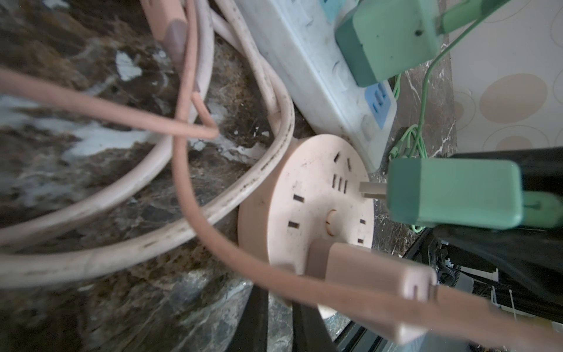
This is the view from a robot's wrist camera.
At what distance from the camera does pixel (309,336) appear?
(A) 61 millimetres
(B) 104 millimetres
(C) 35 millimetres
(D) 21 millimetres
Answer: A
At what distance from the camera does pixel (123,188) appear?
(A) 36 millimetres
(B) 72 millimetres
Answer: B
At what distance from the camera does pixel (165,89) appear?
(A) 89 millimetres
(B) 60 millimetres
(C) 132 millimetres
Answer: A
